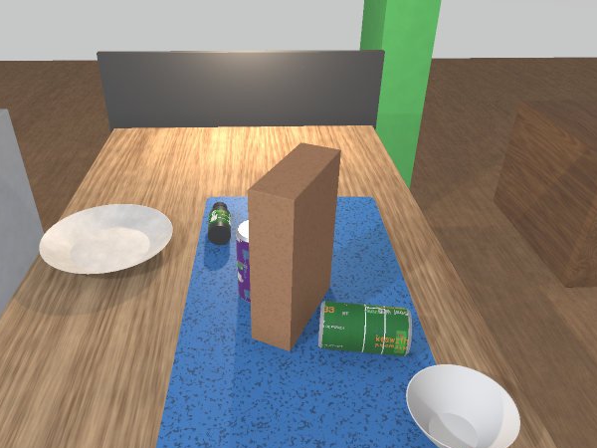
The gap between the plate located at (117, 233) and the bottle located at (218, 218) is 6.3 cm.
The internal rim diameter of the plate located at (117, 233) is 22.7 cm.
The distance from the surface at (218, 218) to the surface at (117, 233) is 19.9 cm.
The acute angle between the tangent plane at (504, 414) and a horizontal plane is 58 degrees.
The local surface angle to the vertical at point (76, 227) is 58 degrees.
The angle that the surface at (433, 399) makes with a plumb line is 34 degrees.
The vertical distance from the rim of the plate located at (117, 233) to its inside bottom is 2.8 cm.
